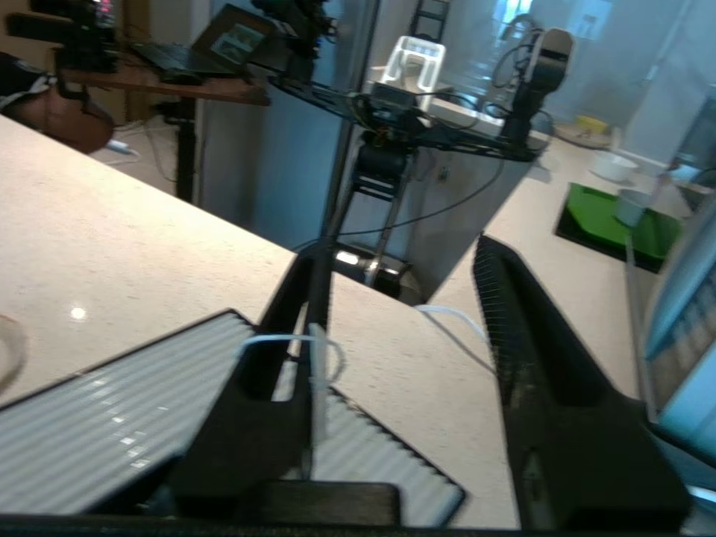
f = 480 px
foreground pick, the spot at pixel (x=3, y=118) vs the spot at pixel (x=63, y=95) = The spot at pixel (x=3, y=118)
line length the spot at pixel (x=3, y=118) to the spot at pixel (x=649, y=171) = 1.42 m
the spot at pixel (x=408, y=221) camera range = 1.59 m
the spot at pixel (x=418, y=416) observed depth = 0.37 m
camera depth of the spot at pixel (x=649, y=171) = 1.28 m
depth to the spot at pixel (x=503, y=99) = 1.70 m
